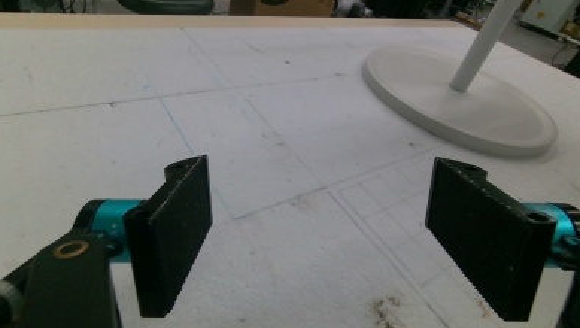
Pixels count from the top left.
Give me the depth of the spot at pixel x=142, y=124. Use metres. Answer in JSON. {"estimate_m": 0.210}
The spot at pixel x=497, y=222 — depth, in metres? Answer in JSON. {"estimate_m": 0.077}
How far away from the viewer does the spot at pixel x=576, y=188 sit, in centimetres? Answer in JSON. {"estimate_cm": 26.8}
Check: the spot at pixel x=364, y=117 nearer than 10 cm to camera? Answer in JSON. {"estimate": false}
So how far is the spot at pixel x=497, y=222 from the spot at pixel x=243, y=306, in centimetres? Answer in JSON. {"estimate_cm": 9.8}
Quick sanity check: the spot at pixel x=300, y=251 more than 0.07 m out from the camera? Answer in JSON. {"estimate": true}
